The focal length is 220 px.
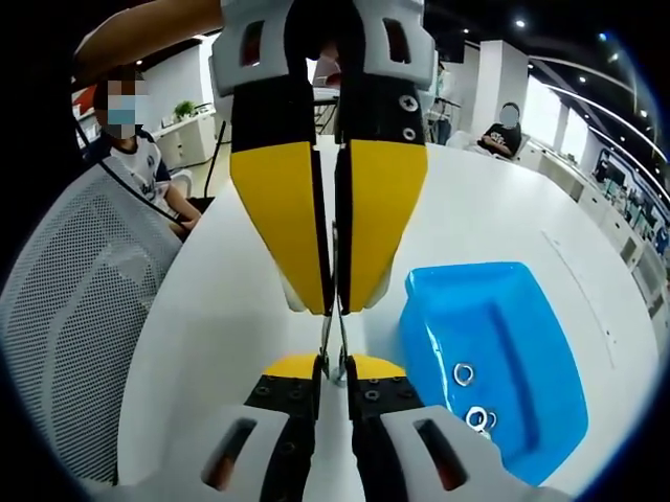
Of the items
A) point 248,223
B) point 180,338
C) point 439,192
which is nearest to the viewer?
point 180,338

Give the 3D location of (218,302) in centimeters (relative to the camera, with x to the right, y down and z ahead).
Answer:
(-10.5, 4.2, 17.3)

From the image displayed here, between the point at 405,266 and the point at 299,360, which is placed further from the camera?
the point at 405,266

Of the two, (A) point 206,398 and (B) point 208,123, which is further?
(B) point 208,123

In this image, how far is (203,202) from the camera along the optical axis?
0.719m

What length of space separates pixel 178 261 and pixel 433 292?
0.258 metres

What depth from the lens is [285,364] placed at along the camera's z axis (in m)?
0.090

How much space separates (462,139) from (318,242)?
213.6 cm

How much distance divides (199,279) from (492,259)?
327 millimetres

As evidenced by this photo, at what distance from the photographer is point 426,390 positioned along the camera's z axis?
0.344ft

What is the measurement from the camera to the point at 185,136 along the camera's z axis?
2.264 metres

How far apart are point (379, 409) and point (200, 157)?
3.467 meters

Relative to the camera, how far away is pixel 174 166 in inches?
102.21

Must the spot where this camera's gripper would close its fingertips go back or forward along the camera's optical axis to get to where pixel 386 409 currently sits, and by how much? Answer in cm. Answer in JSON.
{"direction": "back", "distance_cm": 6.5}

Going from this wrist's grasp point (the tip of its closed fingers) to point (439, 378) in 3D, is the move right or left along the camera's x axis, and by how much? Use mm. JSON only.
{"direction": "right", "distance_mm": 48}

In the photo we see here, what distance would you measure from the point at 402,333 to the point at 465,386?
0.067 metres

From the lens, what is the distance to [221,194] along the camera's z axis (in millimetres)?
322

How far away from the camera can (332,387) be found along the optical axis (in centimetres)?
12.9

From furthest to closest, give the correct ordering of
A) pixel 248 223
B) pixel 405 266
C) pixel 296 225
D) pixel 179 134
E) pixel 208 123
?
pixel 208 123, pixel 179 134, pixel 248 223, pixel 405 266, pixel 296 225

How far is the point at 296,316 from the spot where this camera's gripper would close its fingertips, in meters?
0.058

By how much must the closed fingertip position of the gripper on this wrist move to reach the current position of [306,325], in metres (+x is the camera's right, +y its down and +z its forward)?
(-0.028, -0.007, 0.038)

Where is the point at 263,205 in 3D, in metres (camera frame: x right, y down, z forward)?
(-0.018, -0.012, 0.050)

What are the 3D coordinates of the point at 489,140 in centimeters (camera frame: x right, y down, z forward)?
(143.5, -107.9, 150.8)

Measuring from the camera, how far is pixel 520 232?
0.265 metres

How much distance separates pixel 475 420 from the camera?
9.8 cm

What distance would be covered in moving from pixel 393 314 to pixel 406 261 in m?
0.065

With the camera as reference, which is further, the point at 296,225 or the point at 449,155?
the point at 449,155
